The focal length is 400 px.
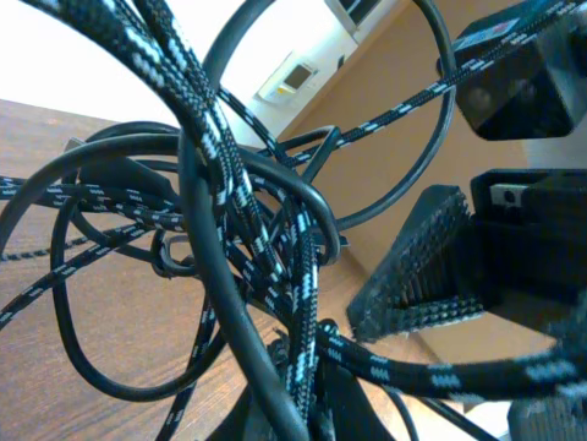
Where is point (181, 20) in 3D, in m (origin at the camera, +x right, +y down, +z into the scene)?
(-0.159, -0.286, 0.573)

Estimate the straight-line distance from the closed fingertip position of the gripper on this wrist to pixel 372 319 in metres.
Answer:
0.072

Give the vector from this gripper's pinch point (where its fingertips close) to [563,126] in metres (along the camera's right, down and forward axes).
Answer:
(0.091, -0.067, 0.039)

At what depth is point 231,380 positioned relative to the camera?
440mm

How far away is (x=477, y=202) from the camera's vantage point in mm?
187

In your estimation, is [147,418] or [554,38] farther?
[147,418]

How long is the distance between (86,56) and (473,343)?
3.063ft

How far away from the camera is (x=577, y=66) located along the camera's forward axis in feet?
0.404

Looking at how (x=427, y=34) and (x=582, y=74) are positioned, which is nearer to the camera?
(x=582, y=74)

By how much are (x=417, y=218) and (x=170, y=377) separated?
1.037 ft

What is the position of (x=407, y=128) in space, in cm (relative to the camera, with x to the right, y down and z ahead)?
(27.5, -22.1, 94.0)

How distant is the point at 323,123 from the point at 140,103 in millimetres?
503

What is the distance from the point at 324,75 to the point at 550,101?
90.9 centimetres

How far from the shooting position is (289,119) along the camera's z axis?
103.9 cm

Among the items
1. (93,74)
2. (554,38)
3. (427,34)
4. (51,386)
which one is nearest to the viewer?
(554,38)

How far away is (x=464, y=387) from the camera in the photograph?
0.201 feet

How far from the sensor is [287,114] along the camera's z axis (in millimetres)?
1007

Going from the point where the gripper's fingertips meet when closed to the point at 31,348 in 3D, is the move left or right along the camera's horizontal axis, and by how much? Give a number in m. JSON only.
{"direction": "left", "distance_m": 0.210}

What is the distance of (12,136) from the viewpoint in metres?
0.465

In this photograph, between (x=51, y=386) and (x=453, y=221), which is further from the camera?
(x=51, y=386)

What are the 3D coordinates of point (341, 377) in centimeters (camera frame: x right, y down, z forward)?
(0.9, 2.9, 7.3)

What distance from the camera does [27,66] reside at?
0.487 meters

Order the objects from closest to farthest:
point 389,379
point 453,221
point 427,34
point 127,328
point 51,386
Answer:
point 389,379, point 453,221, point 51,386, point 127,328, point 427,34

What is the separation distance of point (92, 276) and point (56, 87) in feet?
0.934

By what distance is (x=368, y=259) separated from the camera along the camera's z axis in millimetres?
1006

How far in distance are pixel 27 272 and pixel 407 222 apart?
0.344 meters

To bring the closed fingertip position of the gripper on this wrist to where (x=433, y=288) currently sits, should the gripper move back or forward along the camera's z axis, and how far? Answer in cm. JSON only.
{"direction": "forward", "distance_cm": 8.1}
